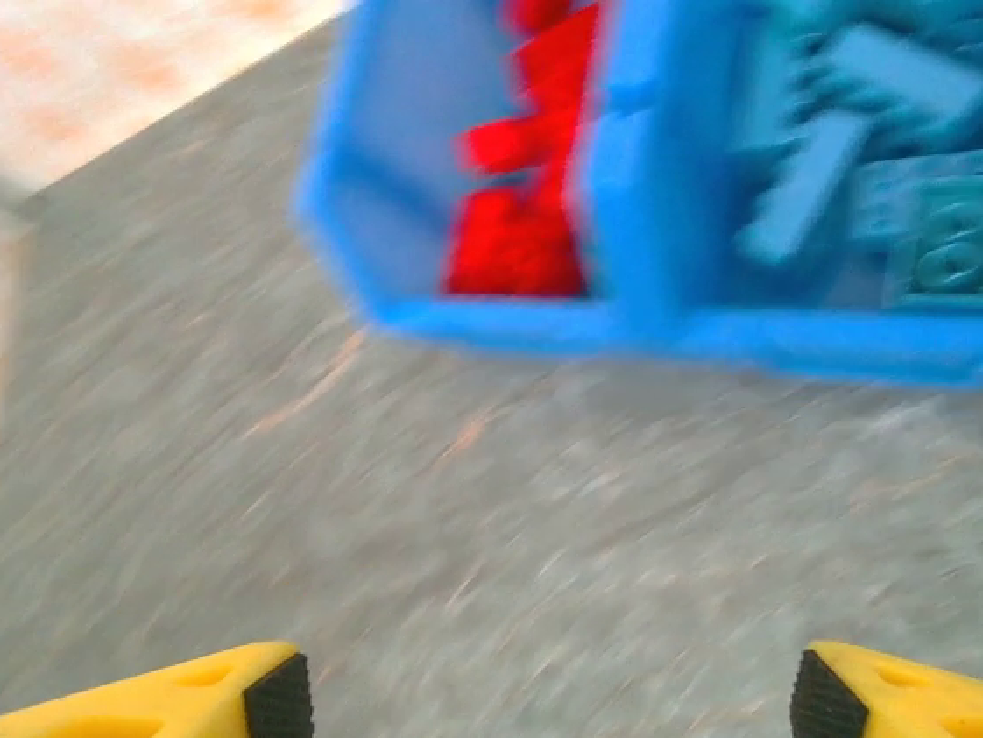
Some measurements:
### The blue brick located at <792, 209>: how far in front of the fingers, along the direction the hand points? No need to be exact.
21 centimetres from the fingertips.

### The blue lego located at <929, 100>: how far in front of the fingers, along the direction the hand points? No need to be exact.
21 centimetres from the fingertips.

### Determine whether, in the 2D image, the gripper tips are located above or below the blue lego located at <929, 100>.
The gripper tips appear below the blue lego located at <929, 100> in the 2D image.

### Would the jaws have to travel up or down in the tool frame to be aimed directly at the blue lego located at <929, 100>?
Go up.

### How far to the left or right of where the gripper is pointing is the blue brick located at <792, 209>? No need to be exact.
Probably 10 centimetres right.

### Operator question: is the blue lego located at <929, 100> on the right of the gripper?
yep

